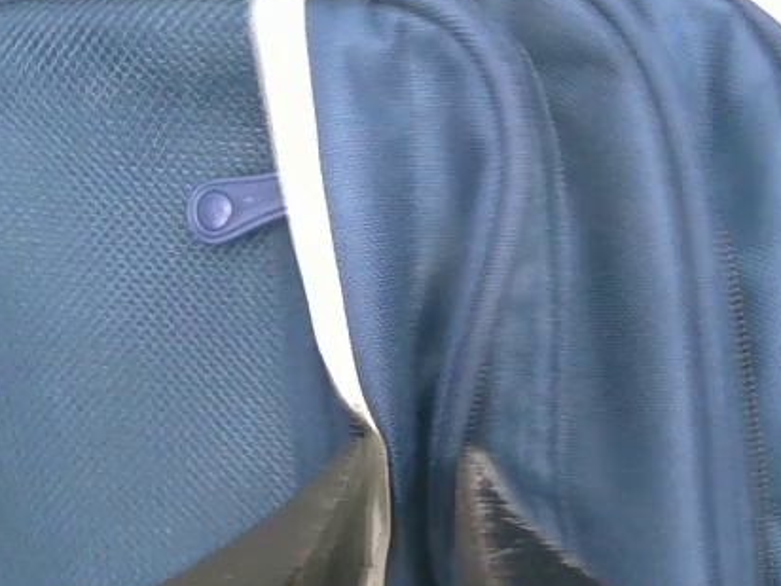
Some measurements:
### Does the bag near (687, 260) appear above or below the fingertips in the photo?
above

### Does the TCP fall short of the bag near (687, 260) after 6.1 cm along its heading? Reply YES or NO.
NO

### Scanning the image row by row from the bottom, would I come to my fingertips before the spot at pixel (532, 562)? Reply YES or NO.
NO

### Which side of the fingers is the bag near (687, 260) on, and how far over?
right 5.4 cm

